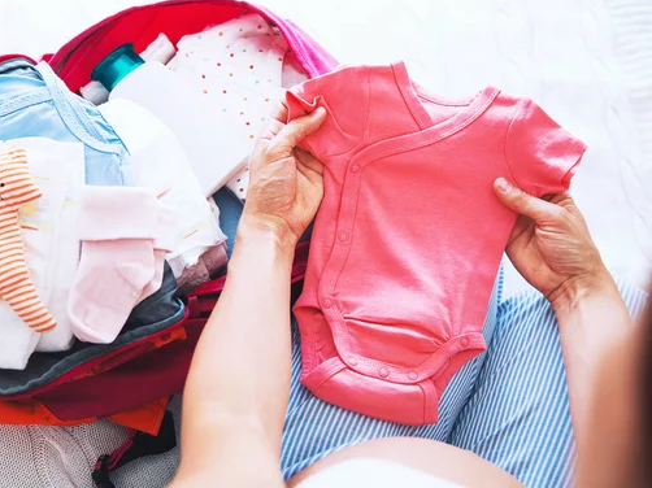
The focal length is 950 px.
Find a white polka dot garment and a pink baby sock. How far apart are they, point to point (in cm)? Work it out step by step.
White polka dot garment: pixel (237, 75), depth: about 117.0 cm
Pink baby sock: pixel (112, 260), depth: about 96.2 cm
Difference across the image: about 25.1 cm
Depth difference = 117.0 - 96.2 = 20.8 cm
Total distance = sqrt(difference across the image^2 + depth difference^2) = sqrt(25.1^2 + 20.8^2) = 32.6 cm
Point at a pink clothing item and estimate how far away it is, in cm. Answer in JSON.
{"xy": [411, 231], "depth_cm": 107.8}
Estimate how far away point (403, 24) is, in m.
1.31
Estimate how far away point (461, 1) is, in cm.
131.2
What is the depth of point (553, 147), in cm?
104.0
